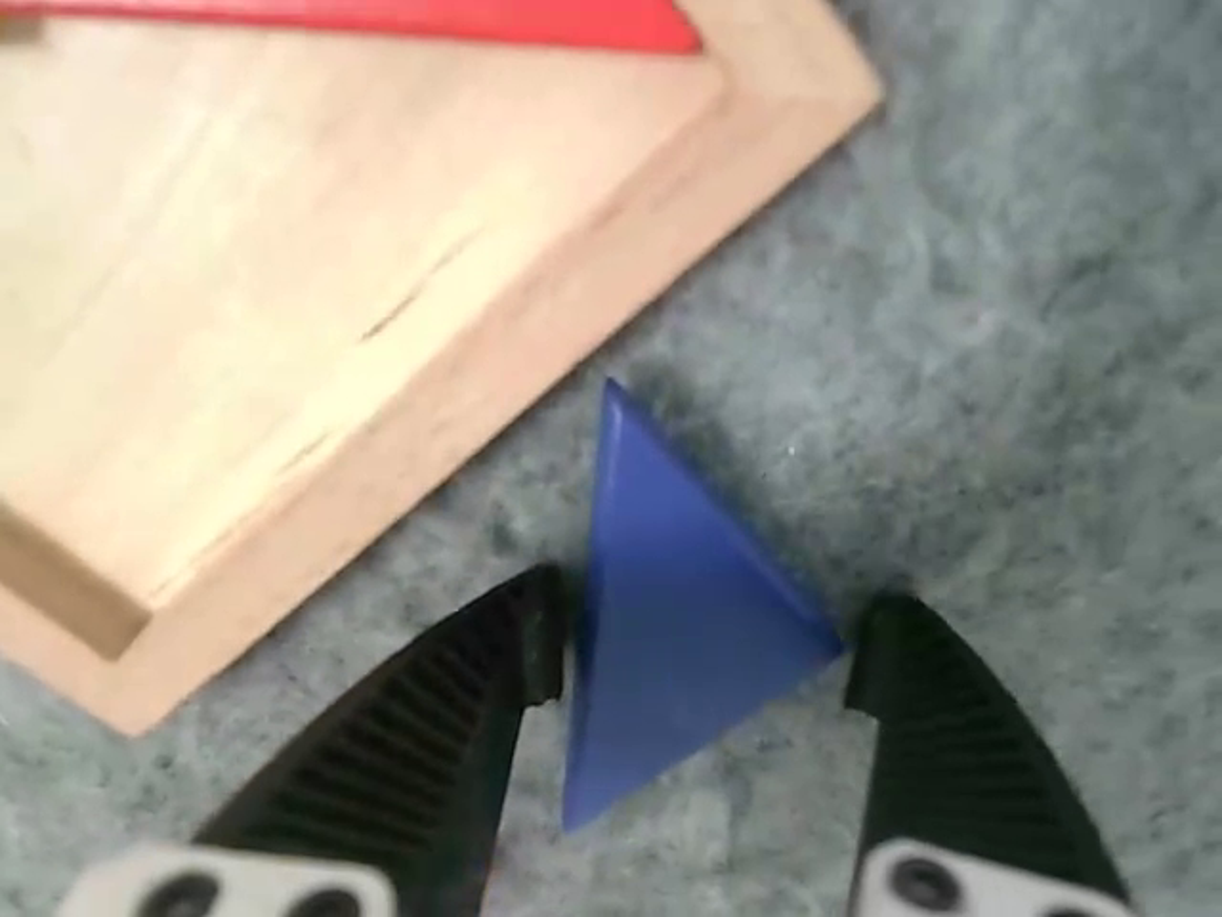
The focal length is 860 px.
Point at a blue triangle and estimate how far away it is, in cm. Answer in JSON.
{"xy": [671, 608], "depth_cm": 10.8}
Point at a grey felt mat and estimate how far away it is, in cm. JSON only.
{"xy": [1032, 285], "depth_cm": 9.9}
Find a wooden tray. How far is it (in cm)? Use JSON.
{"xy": [575, 323], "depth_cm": 9.2}
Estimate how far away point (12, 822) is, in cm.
13.9
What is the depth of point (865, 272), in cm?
9.9
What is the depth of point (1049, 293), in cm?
10.0
